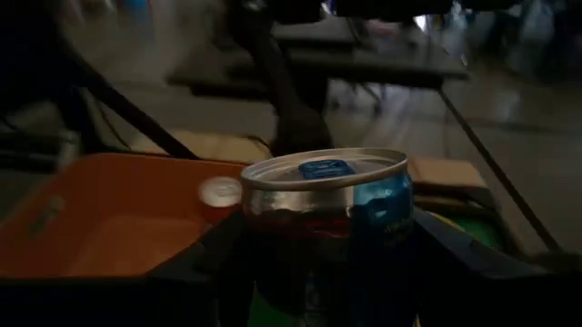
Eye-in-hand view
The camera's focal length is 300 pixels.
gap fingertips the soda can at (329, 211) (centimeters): 3.7
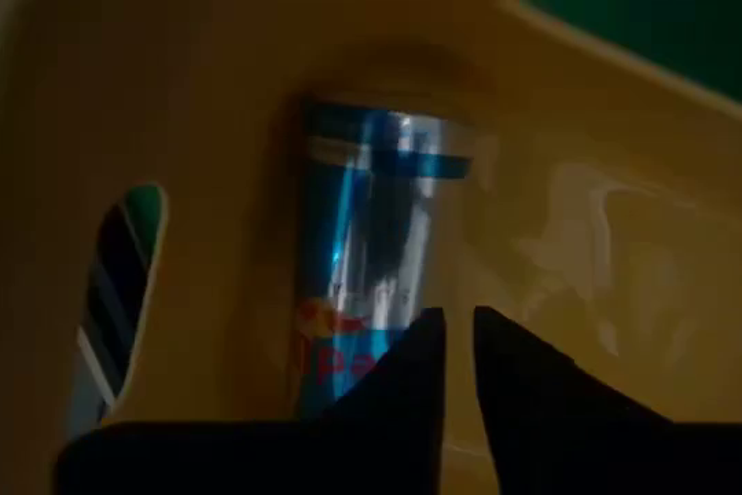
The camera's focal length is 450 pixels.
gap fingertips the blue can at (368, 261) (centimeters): 3.7
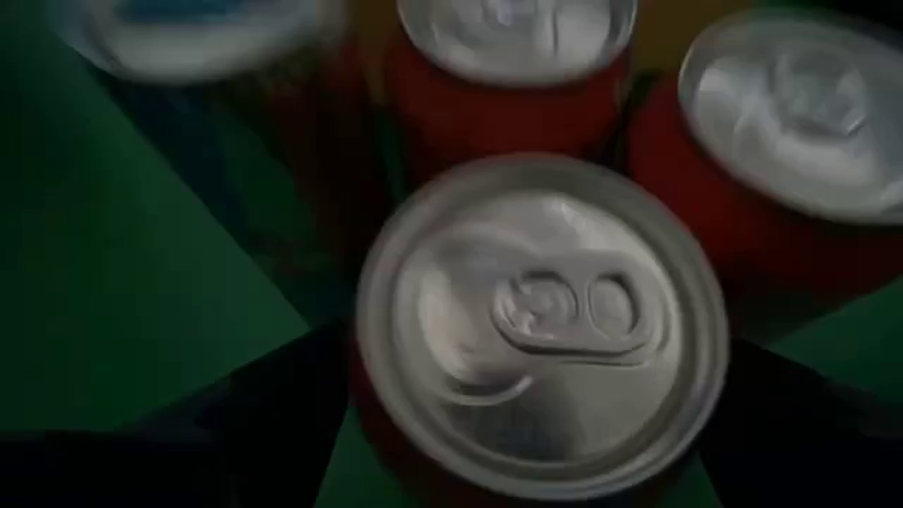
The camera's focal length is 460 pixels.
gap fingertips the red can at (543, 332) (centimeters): 4.0
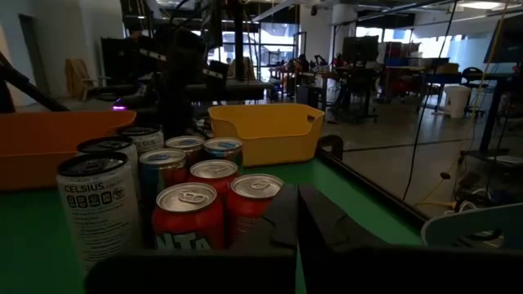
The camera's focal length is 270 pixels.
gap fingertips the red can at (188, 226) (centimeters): 14.3
